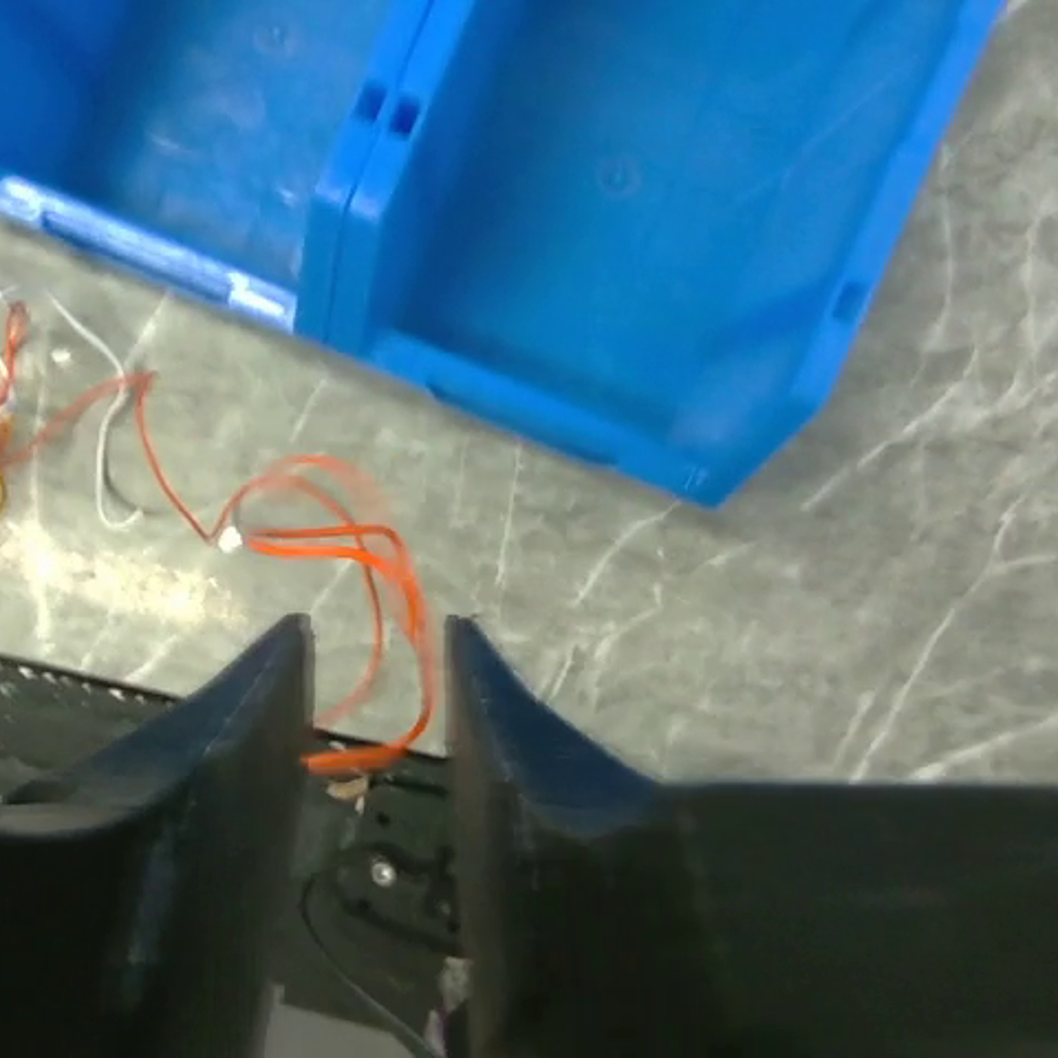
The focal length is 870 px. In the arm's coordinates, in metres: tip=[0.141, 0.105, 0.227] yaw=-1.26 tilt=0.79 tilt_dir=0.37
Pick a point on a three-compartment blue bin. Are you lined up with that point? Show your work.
Three-compartment blue bin: pixel (607, 221)
Spot straight below the gripper: (432, 523)
Offset right in the picture: about 0.072 m
Offset up in the picture: about 0.125 m
Picture right, in the arm's axes = (cos(yaw), sin(yaw)) = (cos(-1.26), sin(-1.26)) = (0.306, -0.952)
Picture up, in the arm's axes = (-sin(yaw), cos(yaw)) = (0.952, 0.306)
Move = offset right * picture right + offset up * picture up = 0.072 * (0.306, -0.952) + 0.125 * (0.952, 0.306) = (0.141, -0.030) m
Target = tip + move = (0.141, 0.105) + (0.141, -0.030) = (0.282, 0.075) m
Distance to move = sqrt(0.141^2 + (-0.030)^2) = 0.144 m
Lined up (within 0.02 m)? 0.144 >= 0.02, so no
